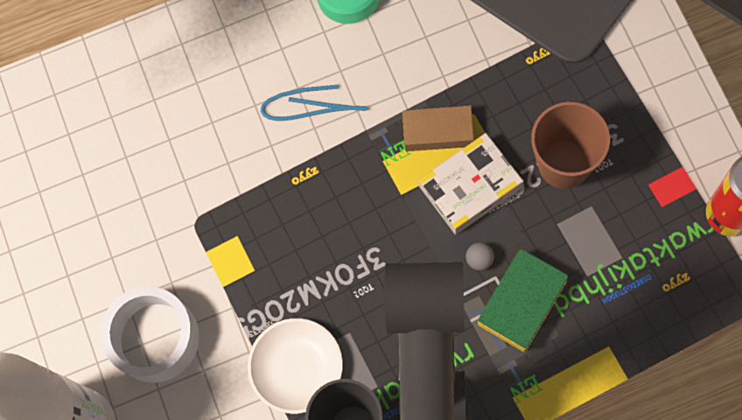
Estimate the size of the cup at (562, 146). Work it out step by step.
Physical span ≈ 8.5 cm
Edge pixels: (539, 170), (597, 112)
Span in the image = √((597 - 539)² + (170 - 112)²) = 82 px
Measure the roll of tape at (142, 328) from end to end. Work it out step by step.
Physical span ≈ 10.3 cm
Edge pixels: (114, 300), (184, 370)
Span in the image = √((184 - 114)² + (370 - 300)²) = 99 px
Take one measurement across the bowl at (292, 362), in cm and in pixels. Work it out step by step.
Physical span ≈ 9.8 cm
Edge pixels: (258, 395), (326, 331)
Span in the image = √((326 - 258)² + (395 - 331)²) = 93 px
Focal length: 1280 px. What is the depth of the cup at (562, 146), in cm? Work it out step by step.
Distance from the camera = focal length × physical span / span in the image = 1280 × 8.5 / 82 = 132.7 cm
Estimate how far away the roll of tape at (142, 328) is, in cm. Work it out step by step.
Distance from the camera = focal length × physical span / span in the image = 1280 × 10.3 / 99 = 133.2 cm
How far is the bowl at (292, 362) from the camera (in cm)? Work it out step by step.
Distance from the camera = focal length × physical span / span in the image = 1280 × 9.8 / 93 = 134.9 cm
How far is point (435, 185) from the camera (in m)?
1.383
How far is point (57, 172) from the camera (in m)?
1.448
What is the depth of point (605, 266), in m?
1.374
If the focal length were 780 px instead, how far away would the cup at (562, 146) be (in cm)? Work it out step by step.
Distance from the camera = focal length × physical span / span in the image = 780 × 8.5 / 82 = 80.9 cm
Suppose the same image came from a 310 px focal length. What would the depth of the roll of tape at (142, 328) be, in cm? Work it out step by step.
Distance from the camera = focal length × physical span / span in the image = 310 × 10.3 / 99 = 32.3 cm
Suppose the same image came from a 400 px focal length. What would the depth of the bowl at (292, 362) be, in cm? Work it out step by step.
Distance from the camera = focal length × physical span / span in the image = 400 × 9.8 / 93 = 42.2 cm
